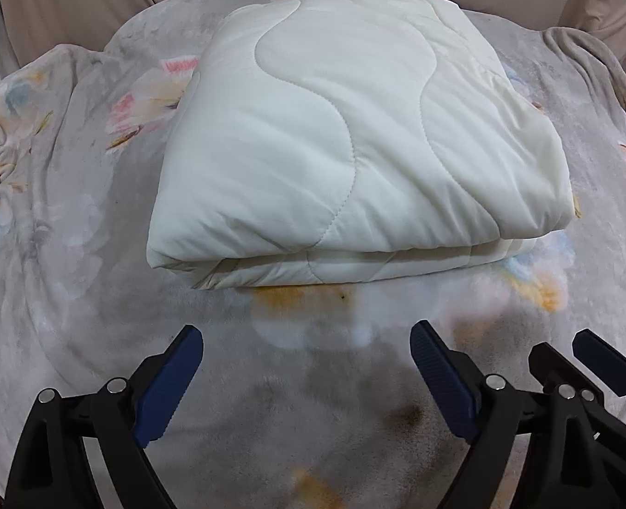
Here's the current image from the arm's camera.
What's the extra depth of point 433,257 beyond point 383,57 in mm? 42
what depth is point 290,306 at
(Unit: mm) 182
Point 381,354 vs point 105,188: is the first one nearer the camera? Reply YES or NO. YES
Can you tell how far point 182,198 is from the camera in mm? 116
